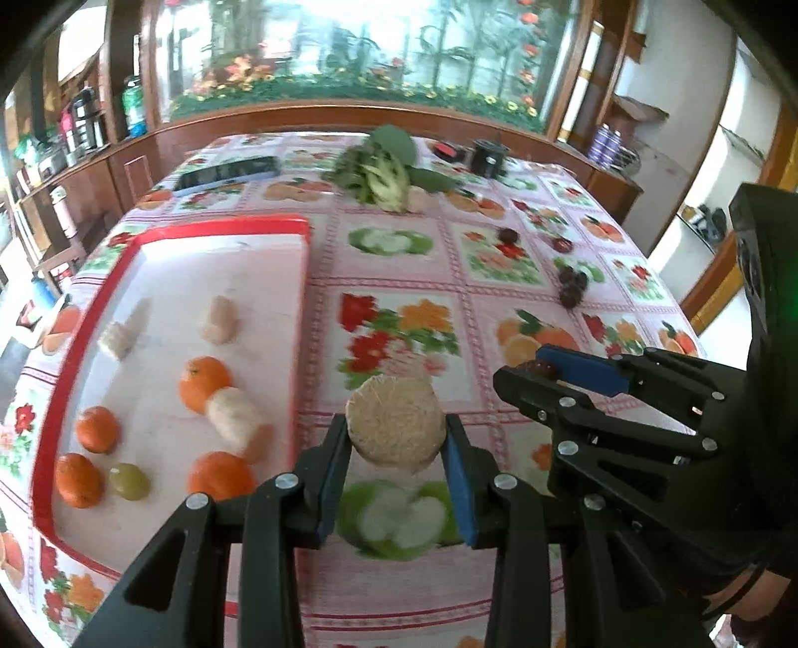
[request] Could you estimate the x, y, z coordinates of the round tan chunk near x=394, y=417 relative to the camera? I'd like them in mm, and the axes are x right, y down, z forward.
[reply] (0, 25, 100)
